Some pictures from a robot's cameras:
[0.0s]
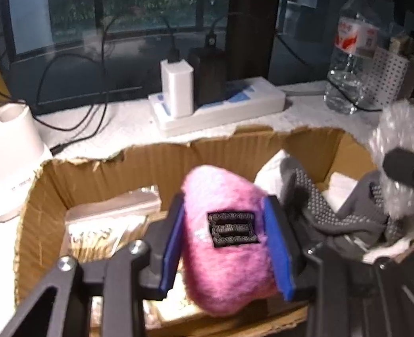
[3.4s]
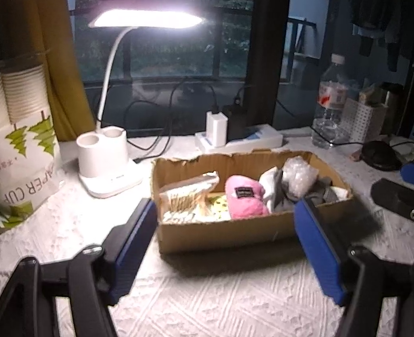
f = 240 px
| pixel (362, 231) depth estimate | 31.3 cm |
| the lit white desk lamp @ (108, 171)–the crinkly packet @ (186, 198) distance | 16.8 cm |
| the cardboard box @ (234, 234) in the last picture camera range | 27.1 cm |
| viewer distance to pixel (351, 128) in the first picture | 31.9 cm |
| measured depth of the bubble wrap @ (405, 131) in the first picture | 10.4 cm |
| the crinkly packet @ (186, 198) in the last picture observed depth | 30.8 cm |
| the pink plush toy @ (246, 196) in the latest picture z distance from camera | 29.7 cm |
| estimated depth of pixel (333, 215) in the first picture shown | 16.1 cm |
